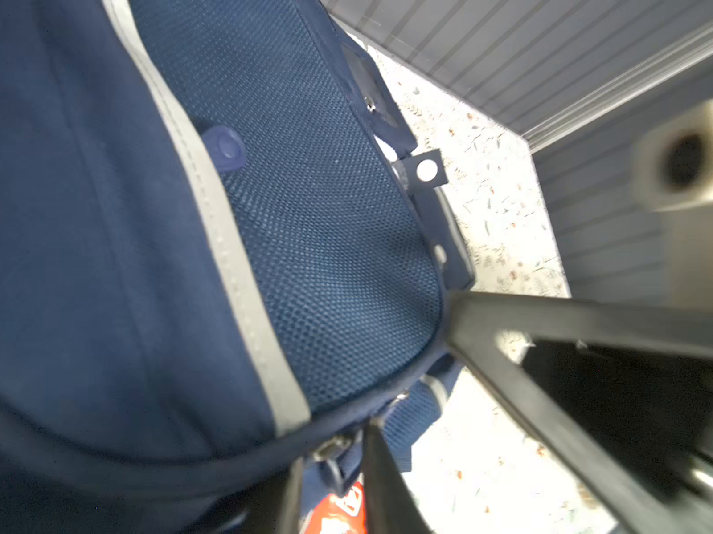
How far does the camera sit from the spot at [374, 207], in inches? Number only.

5.5

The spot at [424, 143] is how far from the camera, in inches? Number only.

18.8

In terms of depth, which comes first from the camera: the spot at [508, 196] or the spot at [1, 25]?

spot at [1, 25]

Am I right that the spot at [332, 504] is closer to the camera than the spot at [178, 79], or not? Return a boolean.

False

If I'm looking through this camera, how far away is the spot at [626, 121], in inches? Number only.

25.3

